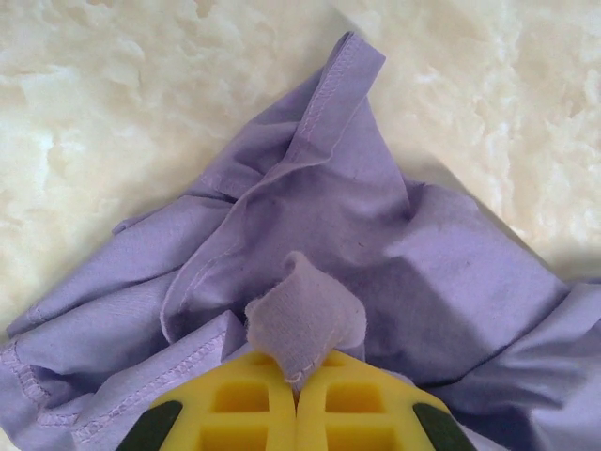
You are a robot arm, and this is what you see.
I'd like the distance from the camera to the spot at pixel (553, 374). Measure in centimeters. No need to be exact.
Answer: Approximately 20 centimeters
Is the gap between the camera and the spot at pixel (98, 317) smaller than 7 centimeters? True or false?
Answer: False
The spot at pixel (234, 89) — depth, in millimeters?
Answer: Approximately 195 millimeters
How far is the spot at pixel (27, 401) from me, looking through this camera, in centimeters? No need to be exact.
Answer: Approximately 16 centimeters
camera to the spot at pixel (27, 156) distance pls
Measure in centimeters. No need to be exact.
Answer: Approximately 17 centimeters
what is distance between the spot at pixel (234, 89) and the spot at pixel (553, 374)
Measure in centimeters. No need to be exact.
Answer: Approximately 23 centimeters
